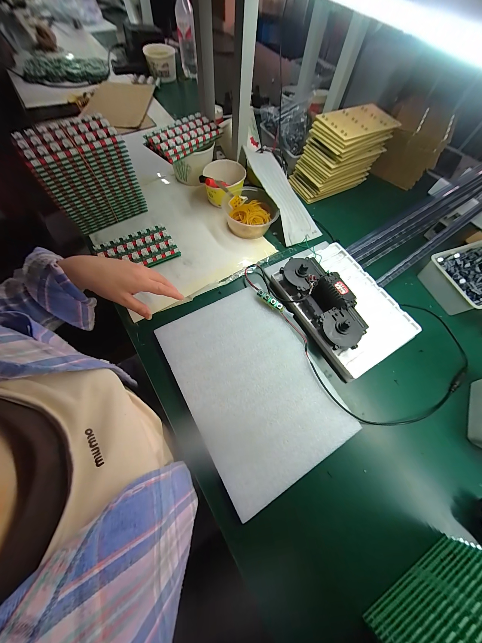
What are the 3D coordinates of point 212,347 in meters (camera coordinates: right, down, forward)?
(-0.057, 0.050, 0.419)

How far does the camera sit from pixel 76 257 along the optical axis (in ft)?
1.026

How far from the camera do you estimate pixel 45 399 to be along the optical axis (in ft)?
0.620

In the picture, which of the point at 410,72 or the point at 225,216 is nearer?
the point at 225,216

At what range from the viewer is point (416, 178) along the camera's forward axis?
0.680m

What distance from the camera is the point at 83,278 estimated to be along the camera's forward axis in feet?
1.001

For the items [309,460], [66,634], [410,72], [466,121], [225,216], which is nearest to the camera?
[66,634]

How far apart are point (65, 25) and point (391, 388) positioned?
6.619ft

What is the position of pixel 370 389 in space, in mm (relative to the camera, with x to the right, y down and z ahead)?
(255, 133, 424)

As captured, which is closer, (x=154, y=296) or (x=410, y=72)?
(x=154, y=296)

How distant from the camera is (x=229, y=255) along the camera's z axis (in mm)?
530

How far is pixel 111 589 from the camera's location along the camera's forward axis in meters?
0.154

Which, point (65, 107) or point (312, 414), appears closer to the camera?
point (312, 414)

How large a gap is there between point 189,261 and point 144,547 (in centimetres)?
47.5

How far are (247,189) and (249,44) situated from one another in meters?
0.242

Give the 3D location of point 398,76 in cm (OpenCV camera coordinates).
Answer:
(56.5, -87.7, 77.0)

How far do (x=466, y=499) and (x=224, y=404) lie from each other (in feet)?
1.405

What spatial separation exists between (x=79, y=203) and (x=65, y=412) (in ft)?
1.549

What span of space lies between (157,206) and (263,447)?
2.093ft

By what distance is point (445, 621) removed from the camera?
240mm

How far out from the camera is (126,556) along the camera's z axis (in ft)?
0.554

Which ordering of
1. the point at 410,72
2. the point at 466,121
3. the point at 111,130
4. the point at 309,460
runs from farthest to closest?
1. the point at 466,121
2. the point at 410,72
3. the point at 111,130
4. the point at 309,460

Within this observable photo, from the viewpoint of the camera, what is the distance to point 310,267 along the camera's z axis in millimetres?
469
